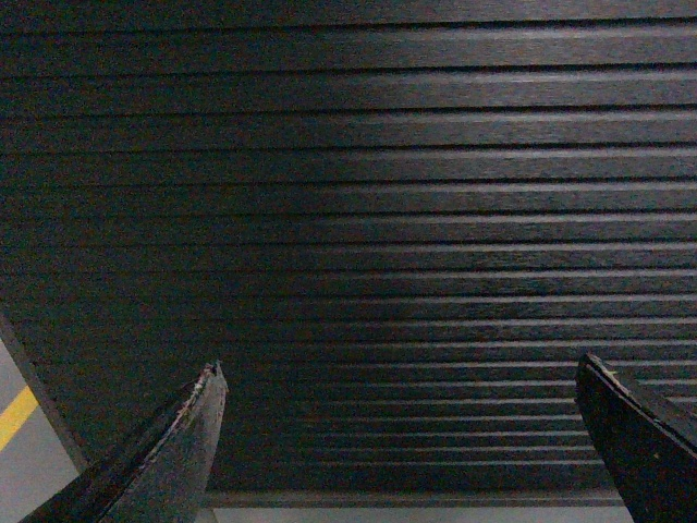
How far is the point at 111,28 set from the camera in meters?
0.24

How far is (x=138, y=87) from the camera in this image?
25.7cm

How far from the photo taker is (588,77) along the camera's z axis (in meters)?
0.25

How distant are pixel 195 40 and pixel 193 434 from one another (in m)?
0.24

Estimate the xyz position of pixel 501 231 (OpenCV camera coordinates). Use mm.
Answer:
(101, -28, 309)

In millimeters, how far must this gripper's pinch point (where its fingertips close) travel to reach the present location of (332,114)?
204

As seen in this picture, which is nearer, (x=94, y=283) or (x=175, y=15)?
(x=175, y=15)

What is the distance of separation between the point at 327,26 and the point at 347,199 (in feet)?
0.34

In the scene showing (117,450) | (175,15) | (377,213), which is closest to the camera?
(117,450)

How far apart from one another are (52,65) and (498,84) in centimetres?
25.9

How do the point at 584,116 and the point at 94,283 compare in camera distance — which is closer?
the point at 584,116

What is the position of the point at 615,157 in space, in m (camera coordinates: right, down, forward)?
(0.166, -0.073, 0.281)

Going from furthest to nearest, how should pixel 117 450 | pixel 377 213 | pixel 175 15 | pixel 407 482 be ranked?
pixel 407 482 > pixel 377 213 > pixel 175 15 > pixel 117 450

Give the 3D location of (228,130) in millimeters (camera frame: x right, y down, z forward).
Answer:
(-80, -86, 269)

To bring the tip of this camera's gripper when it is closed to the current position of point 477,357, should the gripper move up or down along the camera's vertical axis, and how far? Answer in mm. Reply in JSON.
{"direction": "down", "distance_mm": 49}

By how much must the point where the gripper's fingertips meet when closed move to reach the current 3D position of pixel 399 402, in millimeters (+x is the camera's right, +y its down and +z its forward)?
(27, 94, 286)

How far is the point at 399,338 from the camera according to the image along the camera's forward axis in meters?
0.35

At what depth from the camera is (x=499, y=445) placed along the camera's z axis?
1.368 feet

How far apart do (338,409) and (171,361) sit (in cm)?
14.7

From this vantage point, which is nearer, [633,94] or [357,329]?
[633,94]

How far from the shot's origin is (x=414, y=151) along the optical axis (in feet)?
0.90

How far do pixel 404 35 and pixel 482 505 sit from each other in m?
0.46

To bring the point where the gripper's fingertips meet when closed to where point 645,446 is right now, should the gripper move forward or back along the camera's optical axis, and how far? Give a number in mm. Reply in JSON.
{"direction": "back", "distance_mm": 23}

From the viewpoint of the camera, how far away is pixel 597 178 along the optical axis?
0.947 feet

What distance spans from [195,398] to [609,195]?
300mm

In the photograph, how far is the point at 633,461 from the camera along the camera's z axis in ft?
0.27

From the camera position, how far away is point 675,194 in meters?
0.30
